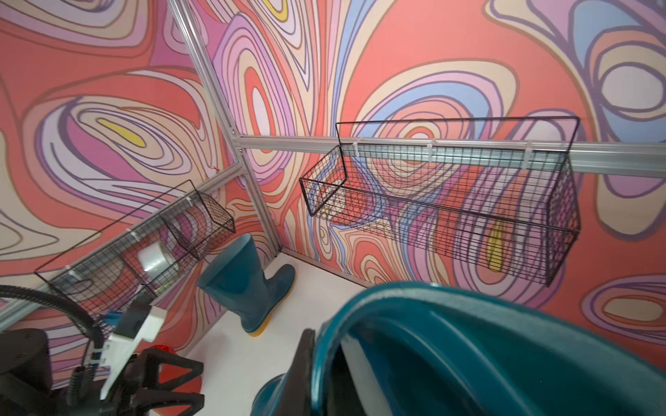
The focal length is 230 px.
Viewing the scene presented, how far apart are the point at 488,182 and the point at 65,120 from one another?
2.813ft

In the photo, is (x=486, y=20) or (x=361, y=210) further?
(x=361, y=210)

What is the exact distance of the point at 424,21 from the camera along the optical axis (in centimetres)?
37.0

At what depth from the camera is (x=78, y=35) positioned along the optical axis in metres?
0.48

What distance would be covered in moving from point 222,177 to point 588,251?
0.88 meters

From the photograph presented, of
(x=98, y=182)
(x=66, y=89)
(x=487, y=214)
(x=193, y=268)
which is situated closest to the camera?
(x=487, y=214)

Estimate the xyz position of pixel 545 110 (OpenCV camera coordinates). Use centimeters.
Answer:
(32.8, -13.2, 34.1)

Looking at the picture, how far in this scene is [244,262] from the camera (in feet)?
2.00

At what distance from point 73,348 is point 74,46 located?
2.095 feet

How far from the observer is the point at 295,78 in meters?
0.56

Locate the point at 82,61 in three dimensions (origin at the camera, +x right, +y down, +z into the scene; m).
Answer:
(-0.504, -0.288, 0.492)

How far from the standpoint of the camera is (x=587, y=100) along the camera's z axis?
31.3 cm

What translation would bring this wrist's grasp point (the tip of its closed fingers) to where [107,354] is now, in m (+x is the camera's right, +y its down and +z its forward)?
(-0.249, 0.108, 0.175)

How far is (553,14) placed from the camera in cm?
29.4

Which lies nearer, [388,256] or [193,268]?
[388,256]

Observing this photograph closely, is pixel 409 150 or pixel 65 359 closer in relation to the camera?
pixel 409 150

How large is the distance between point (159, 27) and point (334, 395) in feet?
2.68

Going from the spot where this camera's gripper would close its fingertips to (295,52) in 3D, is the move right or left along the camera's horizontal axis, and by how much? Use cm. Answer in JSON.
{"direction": "left", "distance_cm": 5.9}

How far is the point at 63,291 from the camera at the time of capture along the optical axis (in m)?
0.51

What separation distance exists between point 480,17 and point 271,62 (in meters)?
0.43

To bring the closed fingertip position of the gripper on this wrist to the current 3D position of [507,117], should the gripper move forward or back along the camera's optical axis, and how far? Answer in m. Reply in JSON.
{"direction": "forward", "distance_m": 0.275}

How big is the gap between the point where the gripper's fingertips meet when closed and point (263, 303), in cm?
66.3

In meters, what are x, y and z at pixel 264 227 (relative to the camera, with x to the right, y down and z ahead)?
(-0.238, 0.076, 0.969)

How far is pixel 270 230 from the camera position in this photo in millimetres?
978

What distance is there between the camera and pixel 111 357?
0.890ft

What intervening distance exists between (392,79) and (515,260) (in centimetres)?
42.6

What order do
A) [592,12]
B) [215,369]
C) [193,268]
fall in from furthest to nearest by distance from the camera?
[193,268] → [215,369] → [592,12]
